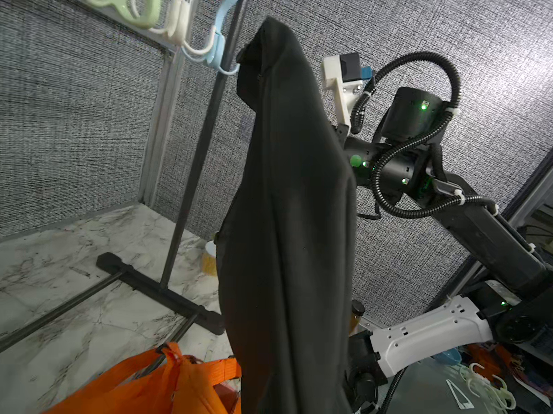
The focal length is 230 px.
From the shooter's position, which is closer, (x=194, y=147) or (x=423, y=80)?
(x=423, y=80)

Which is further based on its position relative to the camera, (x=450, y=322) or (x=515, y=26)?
(x=515, y=26)

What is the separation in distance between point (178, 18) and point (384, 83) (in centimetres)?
50.6

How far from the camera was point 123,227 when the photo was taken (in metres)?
0.662

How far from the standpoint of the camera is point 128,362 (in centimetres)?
35.4

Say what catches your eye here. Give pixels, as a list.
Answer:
- black bag (290, 215)

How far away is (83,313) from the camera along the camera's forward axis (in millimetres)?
442

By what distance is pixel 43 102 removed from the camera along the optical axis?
50.3 cm

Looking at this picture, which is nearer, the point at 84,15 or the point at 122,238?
the point at 84,15

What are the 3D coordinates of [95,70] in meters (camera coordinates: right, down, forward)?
(-0.392, -0.280, 0.557)

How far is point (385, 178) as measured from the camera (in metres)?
0.285

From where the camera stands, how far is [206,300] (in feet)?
1.848

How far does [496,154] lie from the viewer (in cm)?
53.0

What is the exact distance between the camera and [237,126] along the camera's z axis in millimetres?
702

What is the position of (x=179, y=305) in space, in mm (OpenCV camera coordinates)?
(-199, 195, 506)

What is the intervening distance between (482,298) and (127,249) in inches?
29.21

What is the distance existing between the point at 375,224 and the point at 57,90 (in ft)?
2.590

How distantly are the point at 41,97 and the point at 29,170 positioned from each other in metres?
0.143
